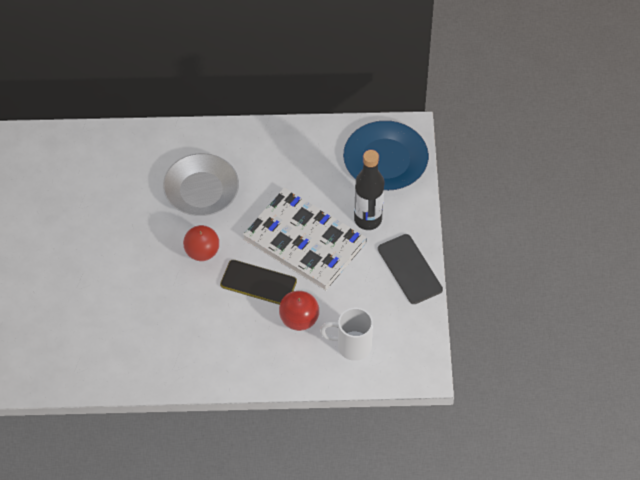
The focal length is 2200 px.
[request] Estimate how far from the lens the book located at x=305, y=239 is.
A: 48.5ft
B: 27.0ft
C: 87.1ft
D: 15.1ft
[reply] D
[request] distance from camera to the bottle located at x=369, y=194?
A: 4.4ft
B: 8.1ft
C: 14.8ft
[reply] C
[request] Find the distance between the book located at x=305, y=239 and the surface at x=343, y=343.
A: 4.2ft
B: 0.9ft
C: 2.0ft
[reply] B
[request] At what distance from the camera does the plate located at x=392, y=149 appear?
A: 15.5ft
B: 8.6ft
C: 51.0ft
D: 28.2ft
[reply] A
